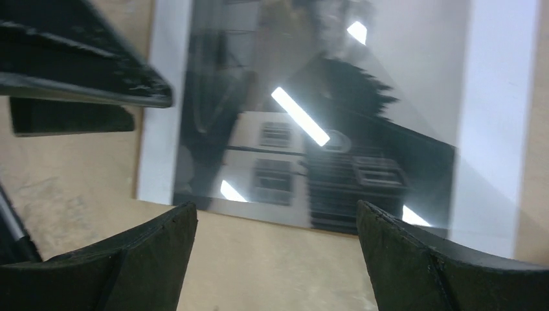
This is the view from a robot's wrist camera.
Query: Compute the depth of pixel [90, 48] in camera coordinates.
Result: 0.135 m.
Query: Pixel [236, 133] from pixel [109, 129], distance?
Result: 0.102 m.
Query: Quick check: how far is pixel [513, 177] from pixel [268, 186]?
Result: 0.168 m.
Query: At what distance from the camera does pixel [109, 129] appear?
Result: 0.225 m.
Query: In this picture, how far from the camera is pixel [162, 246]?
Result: 0.103 m.
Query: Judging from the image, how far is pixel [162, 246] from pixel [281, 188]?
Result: 0.129 m.
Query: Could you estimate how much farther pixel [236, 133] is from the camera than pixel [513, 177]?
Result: 0.055 m.
